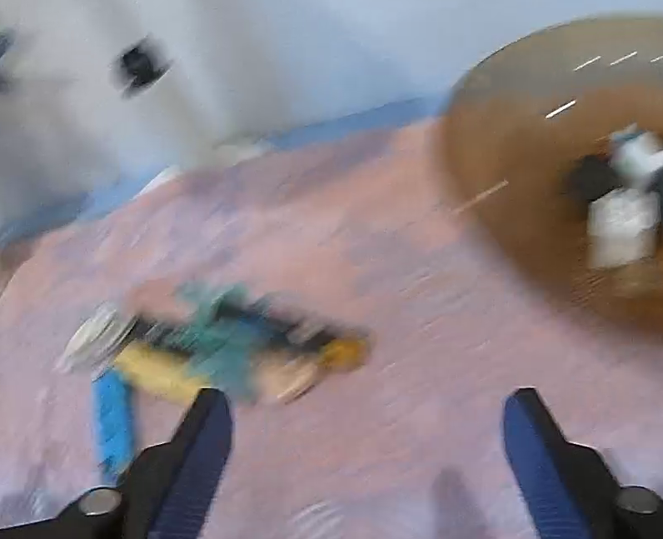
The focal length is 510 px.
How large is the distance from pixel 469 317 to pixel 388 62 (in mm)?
261

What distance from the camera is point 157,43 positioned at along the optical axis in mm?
419

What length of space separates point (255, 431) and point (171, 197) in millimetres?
224

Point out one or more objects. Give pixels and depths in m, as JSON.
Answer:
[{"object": "brown ribbed bowl", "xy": [491, 142], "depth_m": 0.293}, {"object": "pink cloth", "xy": [400, 467], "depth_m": 0.225}, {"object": "long blue brick", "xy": [112, 417], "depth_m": 0.289}]

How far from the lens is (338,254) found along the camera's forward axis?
331 millimetres

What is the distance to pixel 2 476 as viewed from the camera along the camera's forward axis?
0.973 ft

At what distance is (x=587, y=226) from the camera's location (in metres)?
0.267

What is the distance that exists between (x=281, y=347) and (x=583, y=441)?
0.164 m

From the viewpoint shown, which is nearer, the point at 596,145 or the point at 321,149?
the point at 596,145

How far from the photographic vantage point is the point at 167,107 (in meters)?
0.374

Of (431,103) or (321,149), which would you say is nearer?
(321,149)

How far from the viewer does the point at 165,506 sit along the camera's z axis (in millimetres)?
75

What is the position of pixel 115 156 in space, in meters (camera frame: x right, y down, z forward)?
(-0.238, -0.122, 0.519)

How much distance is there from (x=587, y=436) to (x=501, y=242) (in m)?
0.102

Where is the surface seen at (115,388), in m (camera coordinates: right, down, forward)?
(-0.140, 0.076, 0.304)

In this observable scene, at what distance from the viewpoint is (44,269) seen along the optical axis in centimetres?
44.1

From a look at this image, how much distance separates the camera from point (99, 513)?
0.072m

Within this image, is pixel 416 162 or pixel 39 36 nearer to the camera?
pixel 416 162
